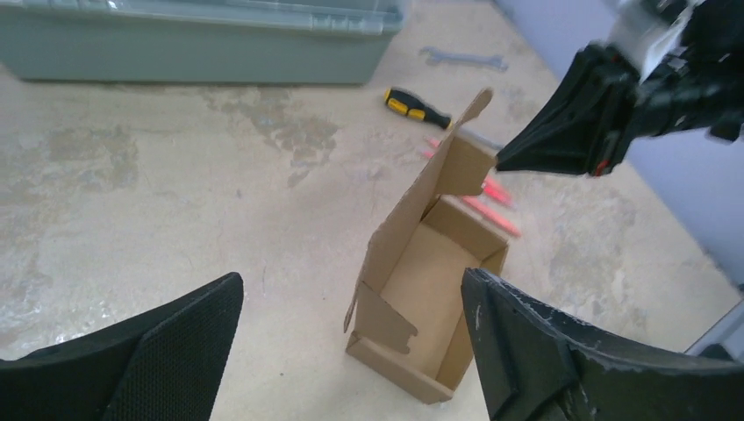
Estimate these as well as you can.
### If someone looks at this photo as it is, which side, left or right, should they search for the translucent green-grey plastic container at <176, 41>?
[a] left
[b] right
a

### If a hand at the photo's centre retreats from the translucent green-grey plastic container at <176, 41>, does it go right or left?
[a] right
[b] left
a

